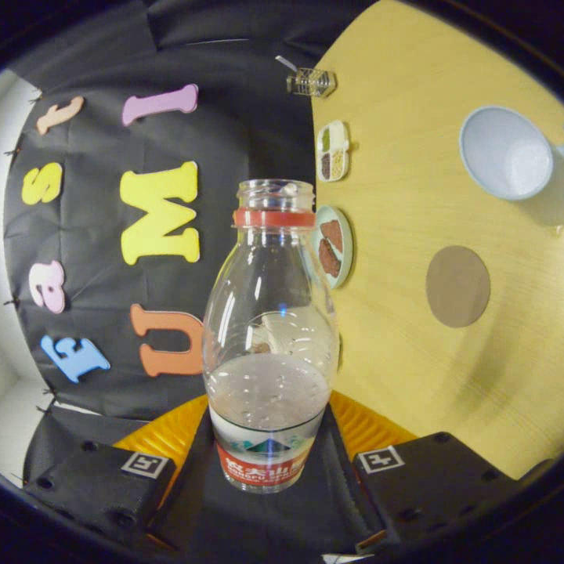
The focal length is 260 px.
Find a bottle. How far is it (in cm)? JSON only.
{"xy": [271, 334], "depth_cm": 8.7}
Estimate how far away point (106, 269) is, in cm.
75.7
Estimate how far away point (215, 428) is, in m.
0.105
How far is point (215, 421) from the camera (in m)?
0.101
